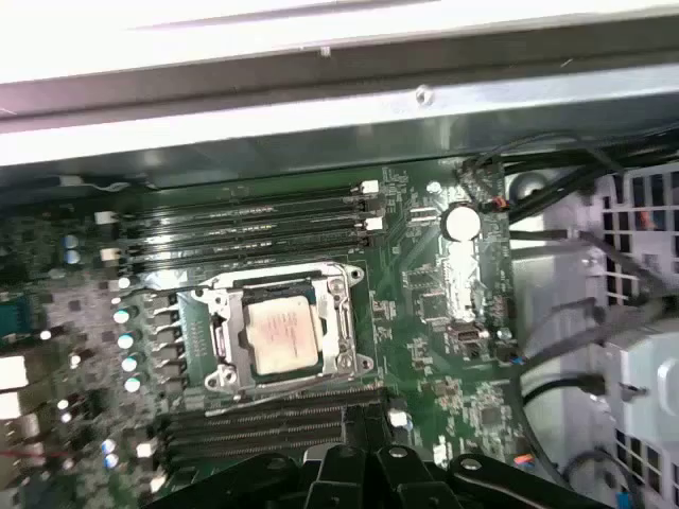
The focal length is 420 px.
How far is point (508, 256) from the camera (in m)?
0.26
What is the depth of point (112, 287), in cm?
24.9
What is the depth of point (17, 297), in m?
0.25
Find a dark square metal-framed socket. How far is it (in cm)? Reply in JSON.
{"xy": [278, 331], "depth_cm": 24.8}
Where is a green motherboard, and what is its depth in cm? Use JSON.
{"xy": [424, 309], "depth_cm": 26.1}
